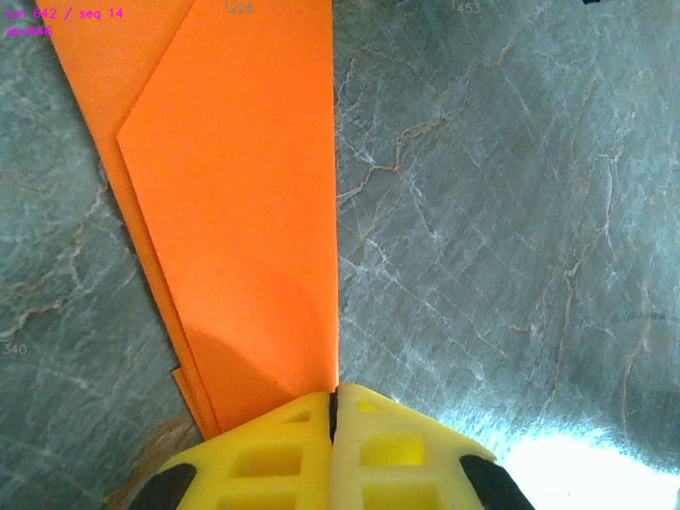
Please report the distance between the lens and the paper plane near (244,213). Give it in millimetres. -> about 84 millimetres
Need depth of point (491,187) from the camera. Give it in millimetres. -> about 145 millimetres
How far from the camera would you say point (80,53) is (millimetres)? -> about 71 millimetres
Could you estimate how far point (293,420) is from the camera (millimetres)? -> about 77 millimetres
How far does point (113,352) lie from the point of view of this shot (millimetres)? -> about 73 millimetres
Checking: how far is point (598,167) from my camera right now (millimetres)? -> about 200 millimetres
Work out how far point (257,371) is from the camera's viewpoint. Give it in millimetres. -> about 85 millimetres
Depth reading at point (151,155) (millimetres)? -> about 76 millimetres
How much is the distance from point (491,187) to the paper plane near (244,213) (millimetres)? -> about 96 millimetres
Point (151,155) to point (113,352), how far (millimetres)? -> about 36 millimetres
